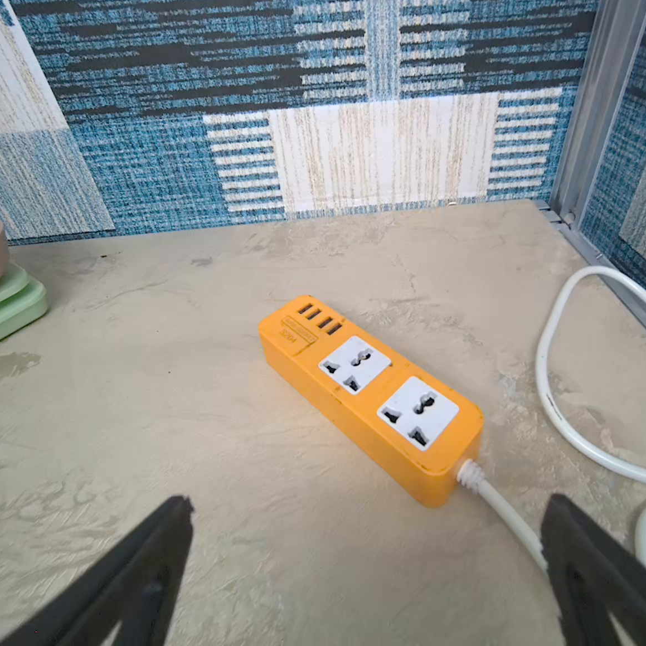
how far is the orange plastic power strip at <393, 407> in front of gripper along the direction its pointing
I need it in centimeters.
10.4 cm or so.

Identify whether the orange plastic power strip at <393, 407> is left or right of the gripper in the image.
The orange plastic power strip at <393, 407>? right.

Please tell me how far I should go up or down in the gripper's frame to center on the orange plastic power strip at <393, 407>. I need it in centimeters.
The gripper should go 5.4 cm down.

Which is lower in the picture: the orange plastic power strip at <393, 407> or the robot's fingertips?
In the picture, the robot's fingertips appear lower than the orange plastic power strip at <393, 407>.

